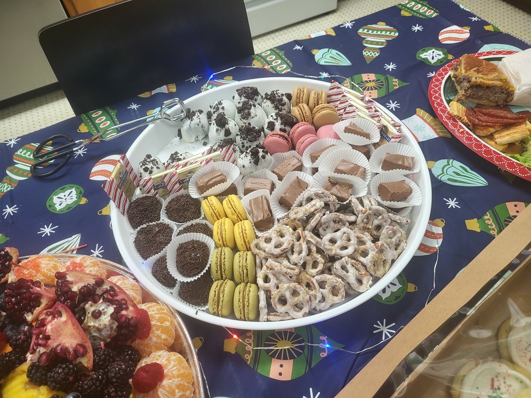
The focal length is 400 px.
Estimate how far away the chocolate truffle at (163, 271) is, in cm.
50.0
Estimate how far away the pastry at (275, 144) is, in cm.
57.8
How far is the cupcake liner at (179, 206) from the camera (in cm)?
52.6
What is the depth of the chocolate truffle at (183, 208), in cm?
49.9
